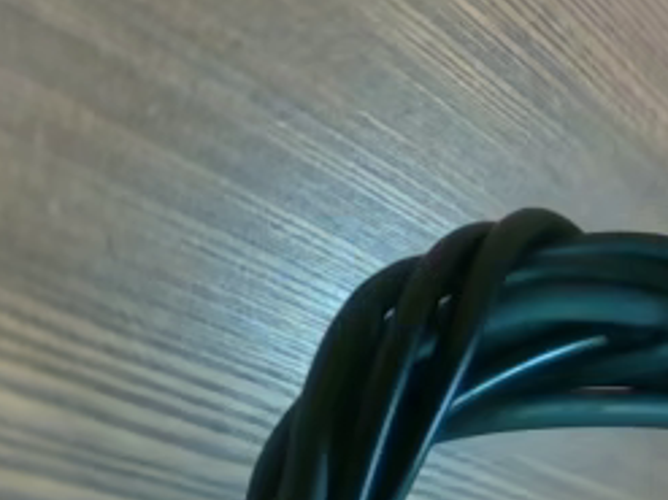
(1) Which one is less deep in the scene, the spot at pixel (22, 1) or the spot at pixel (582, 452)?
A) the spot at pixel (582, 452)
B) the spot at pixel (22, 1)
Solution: B
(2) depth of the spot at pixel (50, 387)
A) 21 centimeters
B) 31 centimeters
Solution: A
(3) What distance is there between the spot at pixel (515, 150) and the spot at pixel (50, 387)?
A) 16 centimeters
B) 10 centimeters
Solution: A
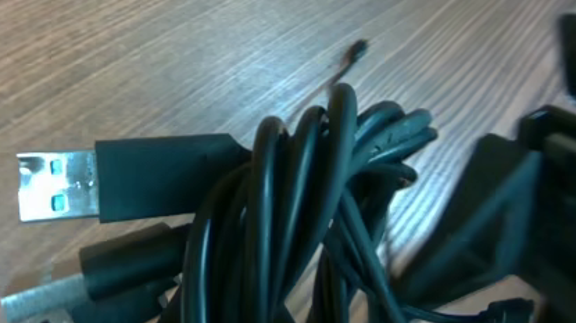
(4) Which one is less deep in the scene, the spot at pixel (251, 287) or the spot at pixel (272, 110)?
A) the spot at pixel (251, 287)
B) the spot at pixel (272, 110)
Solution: A
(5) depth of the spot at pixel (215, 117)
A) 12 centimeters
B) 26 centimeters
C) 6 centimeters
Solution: B
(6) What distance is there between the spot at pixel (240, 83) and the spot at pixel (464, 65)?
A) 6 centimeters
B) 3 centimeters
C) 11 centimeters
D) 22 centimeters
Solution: D
